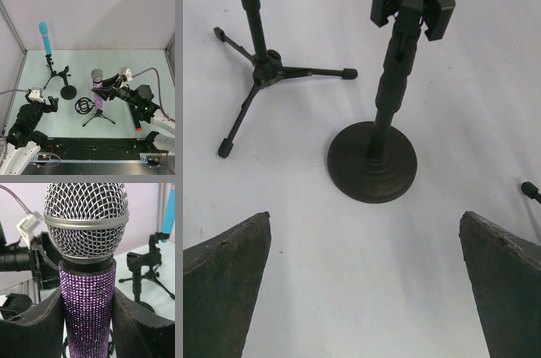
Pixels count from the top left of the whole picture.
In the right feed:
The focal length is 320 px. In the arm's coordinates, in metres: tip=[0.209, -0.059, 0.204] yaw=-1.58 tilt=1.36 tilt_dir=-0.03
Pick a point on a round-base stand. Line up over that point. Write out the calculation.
Round-base stand: at (372, 160)
Spot straight below the gripper: (345, 290)
Error right in the image ≈ 0.027 m
Error up in the image ≈ 0.145 m
Image right, in the arm's axes = (cos(yaw), sin(yaw)) = (cos(-1.58), sin(-1.58)) = (-0.009, -1.000)
Image up, in the arm's axes = (-sin(yaw), cos(yaw)) = (1.000, -0.009)
Move = error right × image right + error up × image up = 0.027 × (-0.009, -1.000) + 0.145 × (1.000, -0.009) = (0.145, -0.028) m
Target = tip + move = (0.209, -0.059) + (0.145, -0.028) = (0.354, -0.087) m
Length of the move = √(0.145² + (-0.028)²) = 0.148 m
Lined up before the move (within 0.02 m)? 0.148 ≥ 0.02, so no
